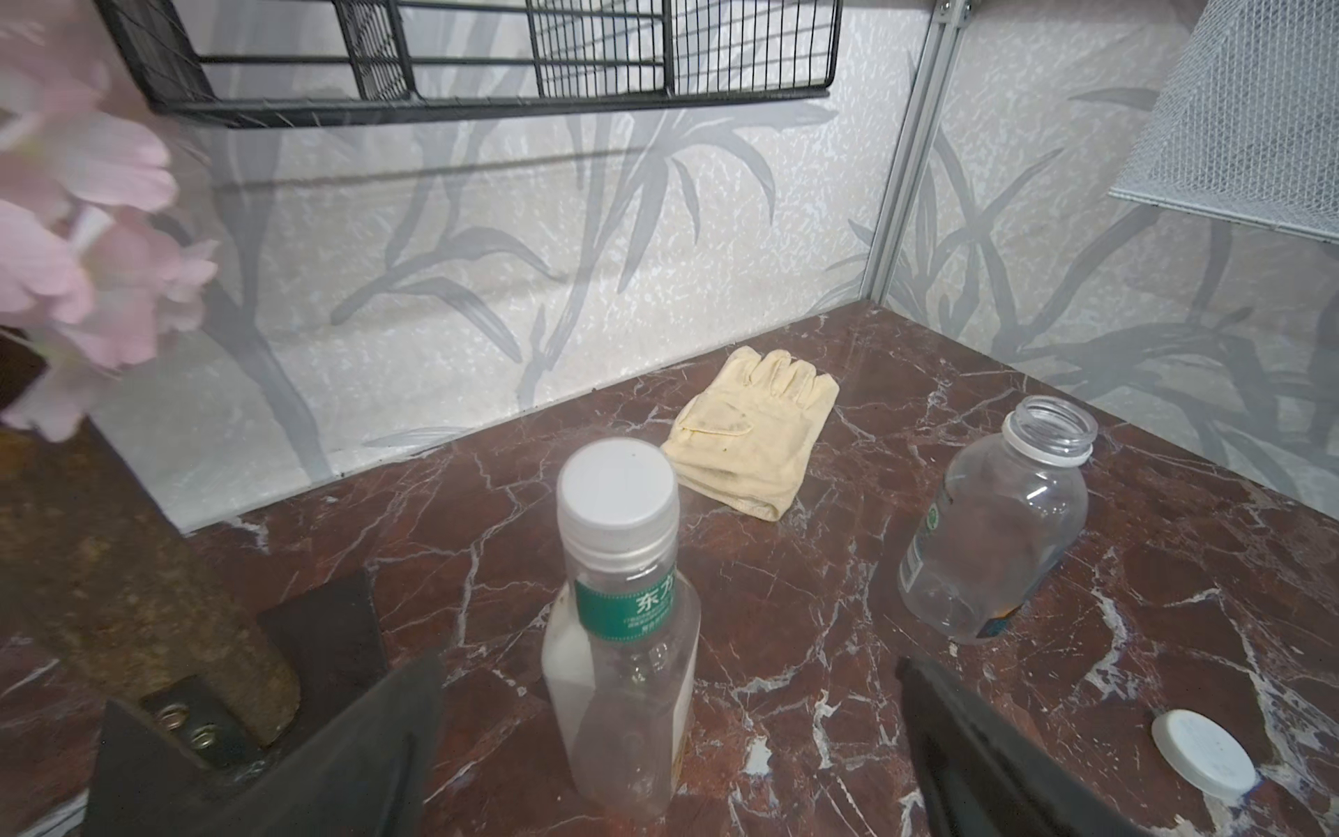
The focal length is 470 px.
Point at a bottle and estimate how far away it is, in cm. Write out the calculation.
Location: (1001, 524)
Opposite edges: (922, 619), (1082, 409)
Apparent size = √((1082 − 922)² + (619 − 409)²) = 264 px
True size ≈ 16.3 cm
Depth = focal length × true size / apparent size = 470 × 16.3 / 264 = 29.0 cm
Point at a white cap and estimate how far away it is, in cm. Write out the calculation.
Location: (616, 480)
Opposite edges: (618, 437), (618, 572)
Apparent size = 572 − 437 = 135 px
True size ≈ 4.2 cm
Depth = focal length × true size / apparent size = 470 × 4.2 / 135 = 14.6 cm
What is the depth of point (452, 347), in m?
0.471
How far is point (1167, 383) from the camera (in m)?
0.547
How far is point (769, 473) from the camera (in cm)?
44.4
